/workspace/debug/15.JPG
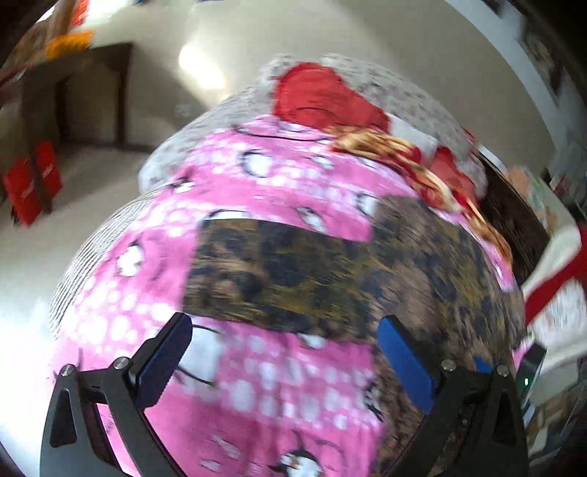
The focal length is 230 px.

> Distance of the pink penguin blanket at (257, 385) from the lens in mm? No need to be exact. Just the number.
149
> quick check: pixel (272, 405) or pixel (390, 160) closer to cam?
pixel (272, 405)
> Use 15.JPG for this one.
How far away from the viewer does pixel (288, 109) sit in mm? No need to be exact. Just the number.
669
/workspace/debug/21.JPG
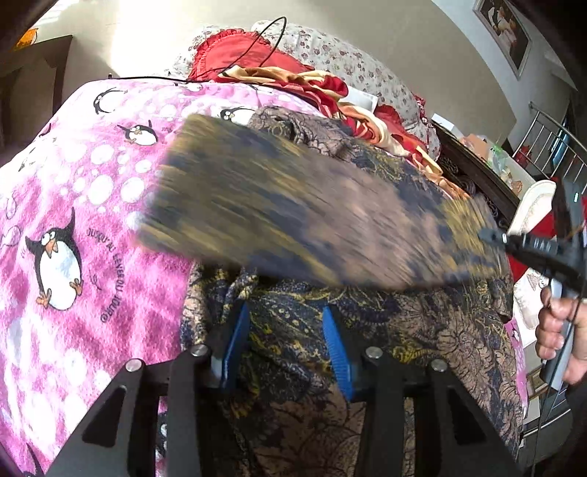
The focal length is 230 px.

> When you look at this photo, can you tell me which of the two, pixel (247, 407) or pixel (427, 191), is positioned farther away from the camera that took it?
pixel (427, 191)
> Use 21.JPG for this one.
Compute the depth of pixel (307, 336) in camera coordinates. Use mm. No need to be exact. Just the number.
119
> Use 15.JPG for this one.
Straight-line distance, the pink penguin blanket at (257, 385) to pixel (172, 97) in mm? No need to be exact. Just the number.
1508
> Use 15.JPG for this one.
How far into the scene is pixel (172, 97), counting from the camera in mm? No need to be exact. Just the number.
1013
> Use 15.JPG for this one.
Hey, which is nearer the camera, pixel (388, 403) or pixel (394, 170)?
pixel (388, 403)
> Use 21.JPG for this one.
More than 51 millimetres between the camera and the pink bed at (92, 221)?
Yes.
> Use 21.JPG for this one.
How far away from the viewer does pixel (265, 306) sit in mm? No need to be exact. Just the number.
124
